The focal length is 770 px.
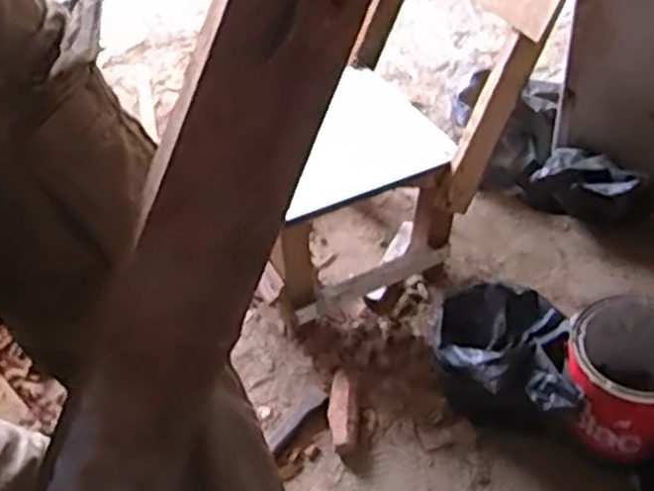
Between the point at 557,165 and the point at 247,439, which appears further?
the point at 557,165

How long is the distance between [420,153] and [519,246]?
0.876 feet

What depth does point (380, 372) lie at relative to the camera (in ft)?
3.377

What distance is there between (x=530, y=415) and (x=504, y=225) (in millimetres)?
353

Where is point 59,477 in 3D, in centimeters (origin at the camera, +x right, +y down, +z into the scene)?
(-12.3, 10.7, 36.1)

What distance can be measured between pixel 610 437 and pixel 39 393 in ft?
2.459

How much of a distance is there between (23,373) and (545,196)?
0.840 meters

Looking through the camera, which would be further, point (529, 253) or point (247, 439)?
point (529, 253)

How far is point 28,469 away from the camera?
2.046 feet

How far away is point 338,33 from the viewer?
1.106ft

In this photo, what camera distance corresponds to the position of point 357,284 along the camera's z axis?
1.115 meters

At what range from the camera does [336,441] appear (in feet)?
3.144

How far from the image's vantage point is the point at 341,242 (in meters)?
1.232

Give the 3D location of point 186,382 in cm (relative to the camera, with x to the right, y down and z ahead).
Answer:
(-6.6, 6.4, 36.4)

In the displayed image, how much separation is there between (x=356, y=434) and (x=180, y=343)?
66.4 centimetres

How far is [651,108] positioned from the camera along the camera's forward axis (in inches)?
44.32

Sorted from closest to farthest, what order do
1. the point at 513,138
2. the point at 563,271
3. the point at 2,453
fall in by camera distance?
the point at 2,453
the point at 563,271
the point at 513,138

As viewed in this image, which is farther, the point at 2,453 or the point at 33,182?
the point at 2,453

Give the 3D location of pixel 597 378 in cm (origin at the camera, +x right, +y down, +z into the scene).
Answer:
(29.7, 14.7, 83.2)

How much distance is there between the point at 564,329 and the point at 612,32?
440mm

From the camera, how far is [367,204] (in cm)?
126.9

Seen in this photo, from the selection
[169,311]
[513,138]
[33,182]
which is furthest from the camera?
[513,138]

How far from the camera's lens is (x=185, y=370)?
36.3cm
